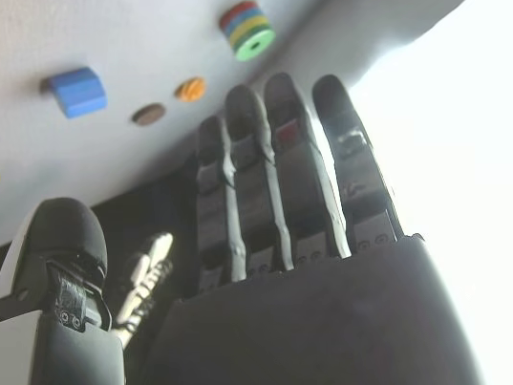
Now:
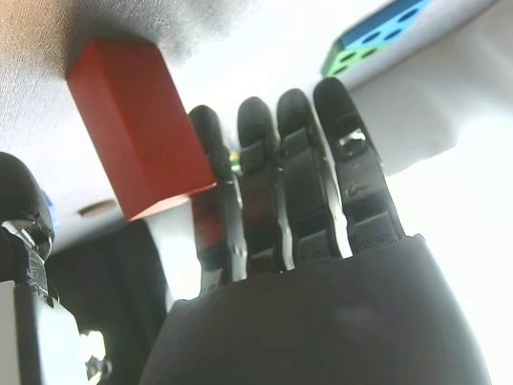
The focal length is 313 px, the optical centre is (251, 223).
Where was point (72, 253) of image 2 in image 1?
[134, 185]
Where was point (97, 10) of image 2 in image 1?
out of view
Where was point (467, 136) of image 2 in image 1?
out of view
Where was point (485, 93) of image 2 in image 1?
out of view
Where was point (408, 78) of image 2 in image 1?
out of view
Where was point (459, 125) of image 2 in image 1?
out of view
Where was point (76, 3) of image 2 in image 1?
out of view
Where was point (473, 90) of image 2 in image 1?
out of view
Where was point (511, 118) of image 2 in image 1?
out of view
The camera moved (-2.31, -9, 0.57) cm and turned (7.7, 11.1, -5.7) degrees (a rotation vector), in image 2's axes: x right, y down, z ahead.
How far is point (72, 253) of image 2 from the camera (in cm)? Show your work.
Same point in image 1: (134, 185)
Lens distortion: small
Corrected for the turn = (134, 185) rotated by (-7.7, -11.1, 5.7) degrees = (63, 210)
Shift in y = 210 - 253 = -43 px
Pixels from centre = 210 - 223 = -13 px
Depth = (focal length × move down - pixels from centre × move ahead) / shift = (313 × (-9) - (-13) × 0.57) / (-43) = (-2817 - (-7.41)) / (-43) = -2809.59 / (-43) = 65.3 cm
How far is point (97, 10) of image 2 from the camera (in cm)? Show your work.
Same point in image 1: out of view, so can't triangulate
Depth ≈ 8.4 cm
